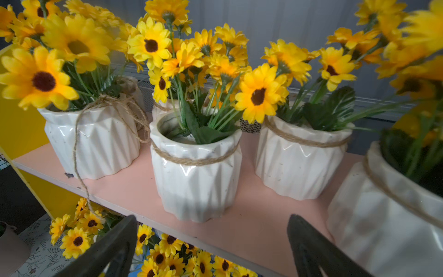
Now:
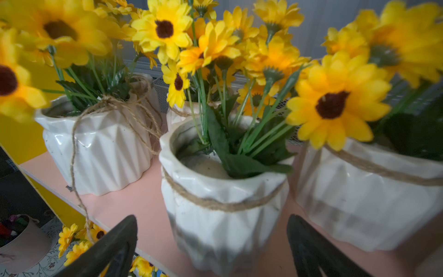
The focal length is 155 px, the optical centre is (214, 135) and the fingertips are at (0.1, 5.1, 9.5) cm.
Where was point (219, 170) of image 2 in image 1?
[193, 142]
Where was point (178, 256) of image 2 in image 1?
[165, 214]
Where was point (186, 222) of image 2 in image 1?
[170, 179]
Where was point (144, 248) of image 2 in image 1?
[138, 212]
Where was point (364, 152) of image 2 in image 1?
[288, 129]
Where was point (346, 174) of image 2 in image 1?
[281, 146]
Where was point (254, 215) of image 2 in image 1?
[215, 168]
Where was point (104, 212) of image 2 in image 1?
[101, 191]
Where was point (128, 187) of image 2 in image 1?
[121, 172]
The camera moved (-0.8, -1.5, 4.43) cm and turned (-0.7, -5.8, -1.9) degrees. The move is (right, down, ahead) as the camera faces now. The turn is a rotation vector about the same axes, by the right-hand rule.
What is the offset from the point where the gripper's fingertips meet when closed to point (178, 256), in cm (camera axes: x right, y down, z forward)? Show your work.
Match in image 1: (165, 214)
Lens distortion: small
Without the rotation = (165, 214) rotated by (0.7, 5.8, 1.9) degrees = (180, 208)
Shift in y = 208 - 256 = -48 px
Pixels from centre = 208 - 135 = 73 px
Depth = (focal length * move down - pixels from centre * move ahead) / shift = (155 * (-1.5) - 73 * 4.43) / (-48) = (-232.5 - 323.39) / (-48) = -555.89 / (-48) = 11.6 cm
Right of the camera: about -2.7 cm
Down from the camera: about 8.4 cm
From the fingertips = (right, down, depth) - fingertips = (-2.7, 8.4, 11.6) - (0.1, 5.1, 9.5) = (-2.8, 3.3, 2.1) cm
Between the fingers? no
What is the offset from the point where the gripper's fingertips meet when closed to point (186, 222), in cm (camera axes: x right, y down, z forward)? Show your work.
Match in image 1: (170, 179)
Lens distortion: small
Without the rotation = (170, 179) rotated by (0.7, 5.8, 1.9) degrees = (185, 175)
Shift in y = 175 - 222 = -47 px
Pixels from centre = 175 - 135 = 40 px
Depth = (focal length * move down - pixels from centre * move ahead) / shift = (155 * (-1.5) - 40 * 4.43) / (-47) = (-232.5 - 177.2) / (-47) = -409.7 / (-47) = 8.7 cm
Right of the camera: about -1.6 cm
Down from the camera: about 4.5 cm
From the fingertips = (right, down, depth) - fingertips = (-1.6, 4.5, 8.7) - (0.1, 5.1, 9.5) = (-1.7, -0.6, -0.8) cm
Between the fingers? yes
